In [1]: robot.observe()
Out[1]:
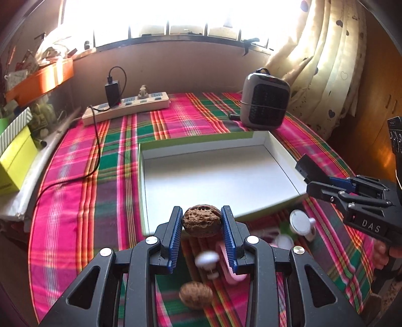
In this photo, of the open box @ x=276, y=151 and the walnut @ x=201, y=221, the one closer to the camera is the walnut.
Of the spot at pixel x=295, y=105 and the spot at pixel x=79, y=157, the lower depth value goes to the spot at pixel x=79, y=157.
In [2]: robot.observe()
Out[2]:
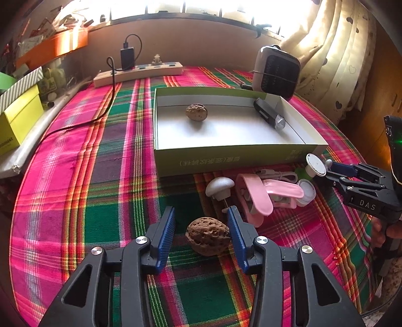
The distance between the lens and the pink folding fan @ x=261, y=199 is twelve centimetres.
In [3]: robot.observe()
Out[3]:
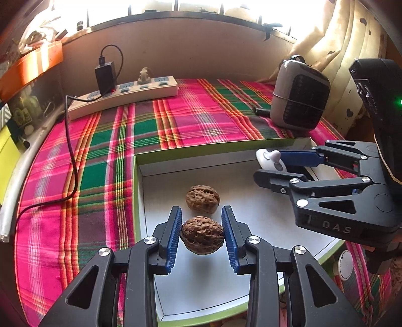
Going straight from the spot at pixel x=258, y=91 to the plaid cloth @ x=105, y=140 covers thirty-nine centimetres.
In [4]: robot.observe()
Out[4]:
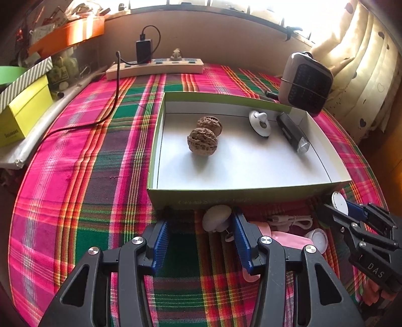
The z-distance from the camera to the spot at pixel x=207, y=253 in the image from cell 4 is eleven centimetres.
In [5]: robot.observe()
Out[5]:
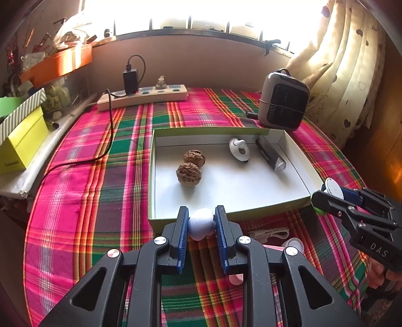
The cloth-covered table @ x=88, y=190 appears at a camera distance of seventeen centimetres.
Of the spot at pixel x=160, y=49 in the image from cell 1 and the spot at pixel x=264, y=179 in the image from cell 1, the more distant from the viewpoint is the spot at pixel x=160, y=49 in the image from cell 1.
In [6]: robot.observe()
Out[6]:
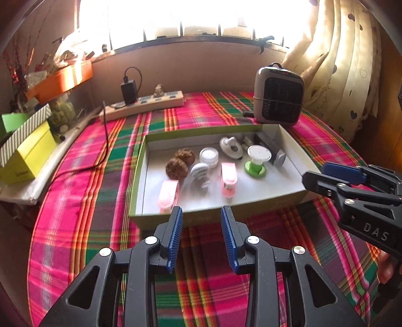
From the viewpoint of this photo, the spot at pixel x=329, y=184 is ten centimetres away.
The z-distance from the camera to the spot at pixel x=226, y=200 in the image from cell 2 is fourteen centimetres.
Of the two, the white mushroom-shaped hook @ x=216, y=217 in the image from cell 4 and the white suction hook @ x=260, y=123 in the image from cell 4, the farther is the white suction hook.
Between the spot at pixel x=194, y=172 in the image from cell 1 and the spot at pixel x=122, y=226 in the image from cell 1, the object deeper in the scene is the spot at pixel x=194, y=172 in the image from cell 1.
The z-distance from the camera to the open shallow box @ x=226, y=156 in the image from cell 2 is fourteen centimetres.
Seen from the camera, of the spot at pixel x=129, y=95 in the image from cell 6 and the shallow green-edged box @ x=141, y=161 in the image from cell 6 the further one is the spot at pixel x=129, y=95 in the image from cell 6.
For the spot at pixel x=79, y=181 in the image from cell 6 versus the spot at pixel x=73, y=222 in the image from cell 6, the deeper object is the spot at pixel x=79, y=181 in the image from cell 6.
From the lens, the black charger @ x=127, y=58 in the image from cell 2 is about thirty centimetres away.
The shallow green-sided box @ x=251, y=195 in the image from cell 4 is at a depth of twelve centimetres.
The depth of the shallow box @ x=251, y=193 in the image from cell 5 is twenty centimetres.
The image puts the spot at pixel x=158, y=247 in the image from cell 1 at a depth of seven centimetres.
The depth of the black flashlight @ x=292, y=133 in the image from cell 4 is eighteen centimetres.
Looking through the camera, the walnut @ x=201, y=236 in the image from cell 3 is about nine centimetres away.
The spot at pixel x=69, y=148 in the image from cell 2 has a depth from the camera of sixteen centimetres.
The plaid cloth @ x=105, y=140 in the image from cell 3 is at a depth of twenty centimetres.
